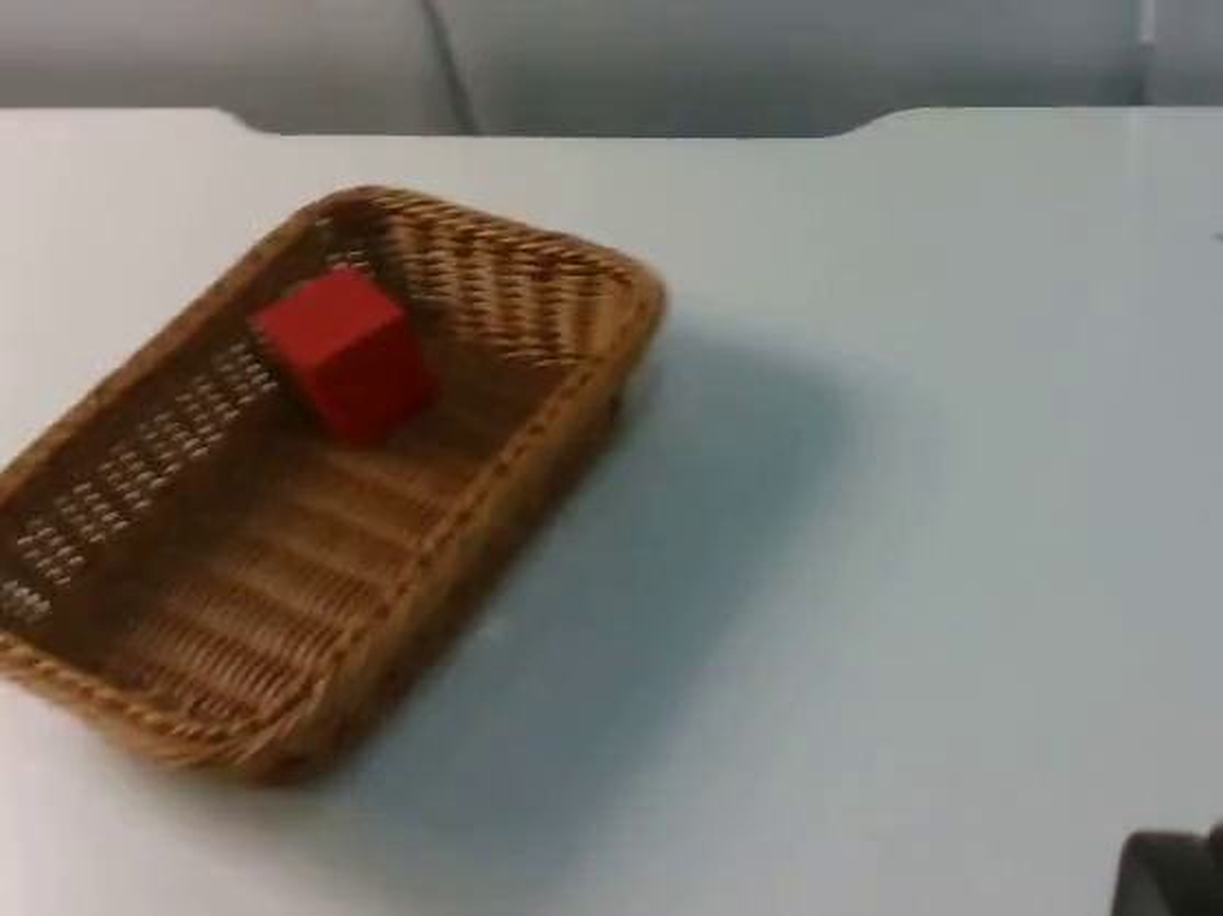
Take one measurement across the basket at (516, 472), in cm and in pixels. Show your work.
True span ~ 28.5 cm
Opposite edges: (79, 715), (528, 226)
Span in pixels = sqrt((528 - 79)**2 + (715 - 226)**2) = 664 px
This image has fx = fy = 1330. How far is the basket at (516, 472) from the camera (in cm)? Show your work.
Depth = focal length * true span / span in pixels = 1330 * 28.5 / 664 = 57.1 cm
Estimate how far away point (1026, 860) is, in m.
0.461
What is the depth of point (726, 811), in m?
0.482
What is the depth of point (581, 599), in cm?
55.3
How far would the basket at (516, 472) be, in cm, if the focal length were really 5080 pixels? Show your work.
Depth = focal length * true span / span in pixels = 5080 * 28.5 / 664 = 218.0 cm
